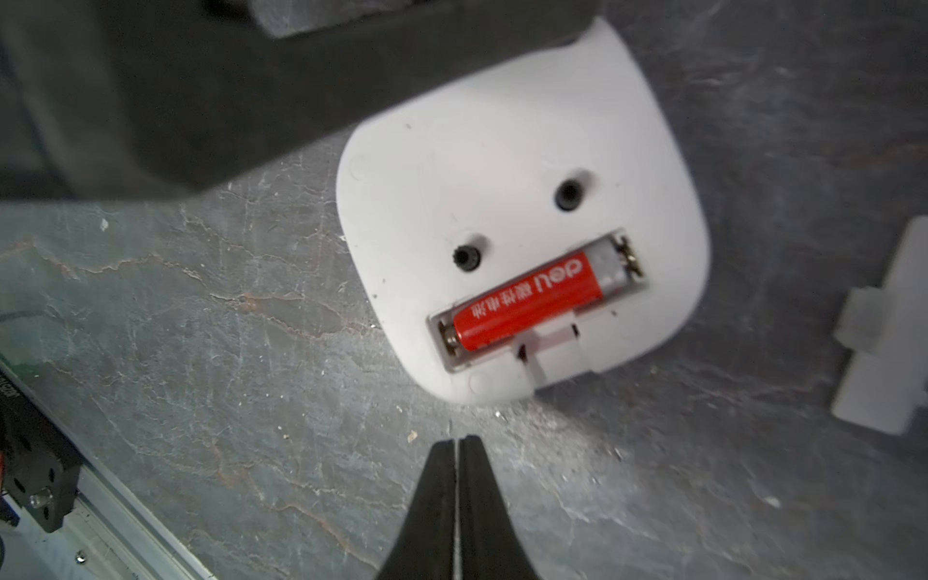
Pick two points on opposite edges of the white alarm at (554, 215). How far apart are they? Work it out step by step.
Real size ≈ 9.1 cm
Opposite edges: (368, 298), (683, 158)
Size in the image = √((683 − 368)² + (298 − 158)²) = 345 px
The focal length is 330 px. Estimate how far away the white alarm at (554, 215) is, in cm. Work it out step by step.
Depth = focal length × real size / size in the image = 330 × 9.1 / 345 = 8.7 cm
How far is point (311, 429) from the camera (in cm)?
16.5
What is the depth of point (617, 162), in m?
0.082
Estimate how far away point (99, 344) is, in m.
0.213
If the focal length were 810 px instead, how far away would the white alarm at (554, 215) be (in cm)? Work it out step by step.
Depth = focal length × real size / size in the image = 810 × 9.1 / 345 = 21.4 cm
